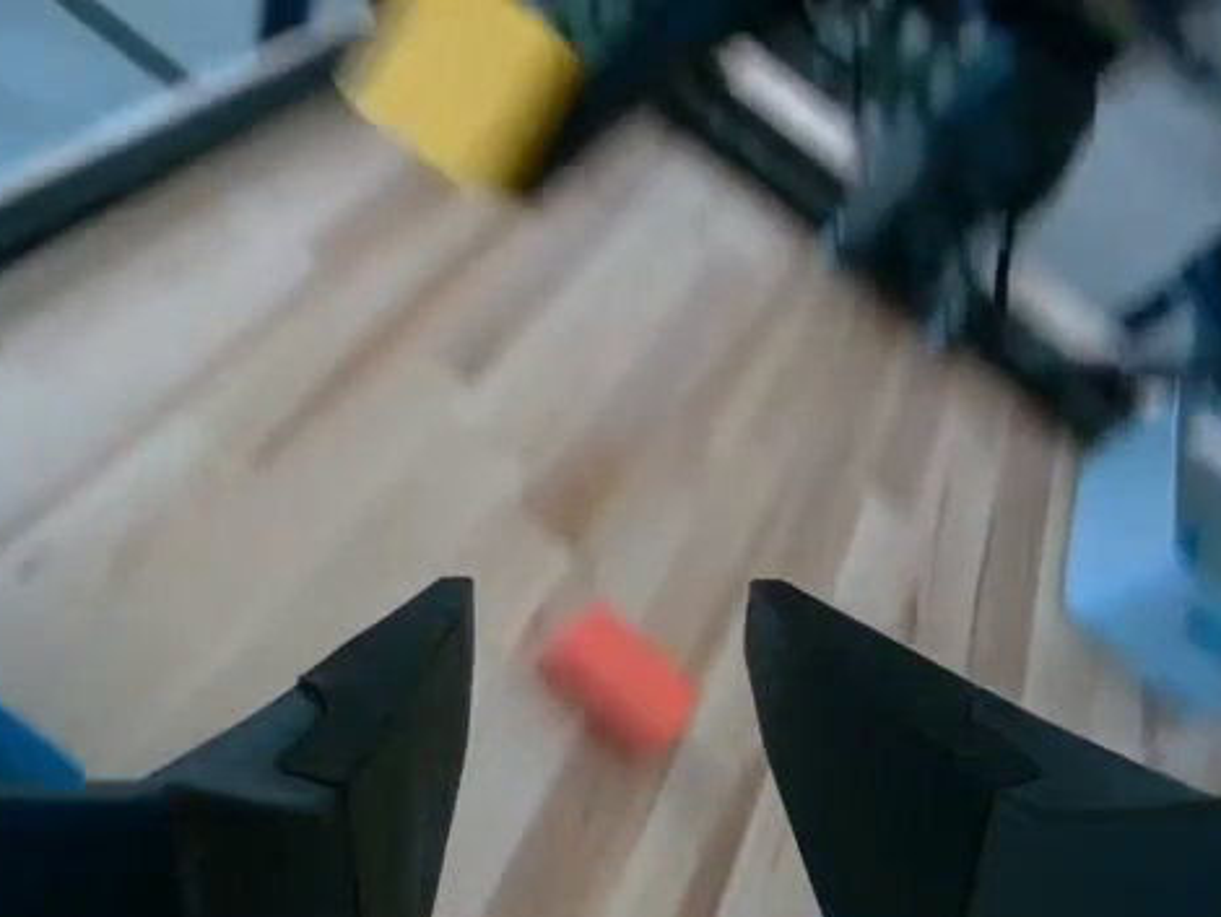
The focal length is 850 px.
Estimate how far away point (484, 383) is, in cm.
44.3
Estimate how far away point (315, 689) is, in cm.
7.3
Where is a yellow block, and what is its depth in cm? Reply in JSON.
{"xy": [458, 79], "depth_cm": 14.5}
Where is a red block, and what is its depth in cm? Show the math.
Location: (609, 671)
Edge pixels: (566, 627), (678, 739)
Apparent size = √((678 − 566)² + (739 − 627)²) = 158 px
True size ≈ 6.6 cm
Distance = focal length × true size ÷ apparent size = 850 × 6.6 ÷ 158 = 35.5 cm
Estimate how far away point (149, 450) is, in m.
0.351
